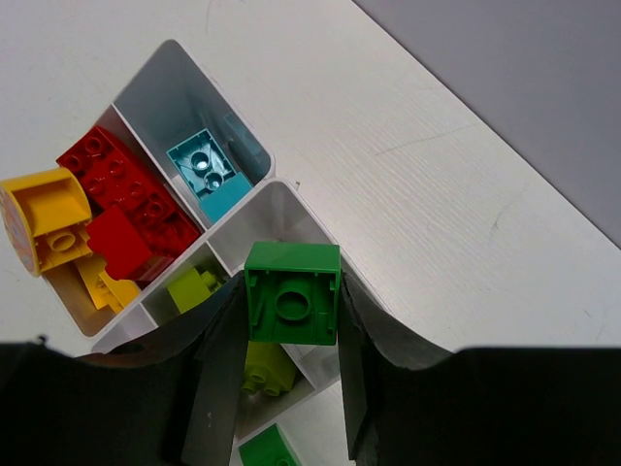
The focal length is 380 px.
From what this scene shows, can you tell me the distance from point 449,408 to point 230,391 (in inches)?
3.19

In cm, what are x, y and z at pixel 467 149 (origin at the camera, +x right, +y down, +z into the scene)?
(14.0, -8.0, 34.0)

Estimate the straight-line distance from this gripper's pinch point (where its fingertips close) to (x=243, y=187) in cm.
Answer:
9.1

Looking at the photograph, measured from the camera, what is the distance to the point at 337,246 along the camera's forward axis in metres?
0.150

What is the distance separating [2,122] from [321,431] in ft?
1.211

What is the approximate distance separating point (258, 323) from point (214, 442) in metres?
0.051

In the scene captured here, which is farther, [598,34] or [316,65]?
[316,65]

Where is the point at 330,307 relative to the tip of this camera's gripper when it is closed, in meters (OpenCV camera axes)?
(0.013, 0.008, -0.012)

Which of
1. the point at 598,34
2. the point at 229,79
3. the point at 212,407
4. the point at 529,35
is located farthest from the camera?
the point at 229,79

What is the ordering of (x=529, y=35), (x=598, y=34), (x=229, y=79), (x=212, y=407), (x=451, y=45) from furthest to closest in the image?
(x=229, y=79), (x=451, y=45), (x=529, y=35), (x=598, y=34), (x=212, y=407)

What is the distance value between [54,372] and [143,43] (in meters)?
0.385

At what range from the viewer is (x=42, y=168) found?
1.039 feet

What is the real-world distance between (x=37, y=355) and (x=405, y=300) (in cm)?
29.4

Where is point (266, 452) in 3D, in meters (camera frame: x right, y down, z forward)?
(-0.031, 0.150, 0.264)

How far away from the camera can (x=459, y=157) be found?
33.8cm

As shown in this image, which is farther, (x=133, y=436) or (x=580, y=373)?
(x=133, y=436)

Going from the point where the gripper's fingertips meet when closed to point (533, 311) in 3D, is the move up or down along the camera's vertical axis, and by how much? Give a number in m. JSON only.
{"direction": "down", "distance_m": 0.044}

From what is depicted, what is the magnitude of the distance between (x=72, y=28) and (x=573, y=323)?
512mm

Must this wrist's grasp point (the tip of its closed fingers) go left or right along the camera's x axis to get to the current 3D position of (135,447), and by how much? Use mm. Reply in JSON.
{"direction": "left", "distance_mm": 20}

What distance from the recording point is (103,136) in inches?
8.45

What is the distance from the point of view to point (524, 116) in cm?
31.0

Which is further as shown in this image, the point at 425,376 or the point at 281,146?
the point at 281,146

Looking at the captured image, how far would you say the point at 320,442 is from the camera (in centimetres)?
28.3

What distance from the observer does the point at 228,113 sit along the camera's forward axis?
199 mm

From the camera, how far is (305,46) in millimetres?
354

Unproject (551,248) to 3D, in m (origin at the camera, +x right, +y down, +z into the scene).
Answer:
(0.207, 0.008, 0.324)

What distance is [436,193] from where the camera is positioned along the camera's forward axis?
1.081ft
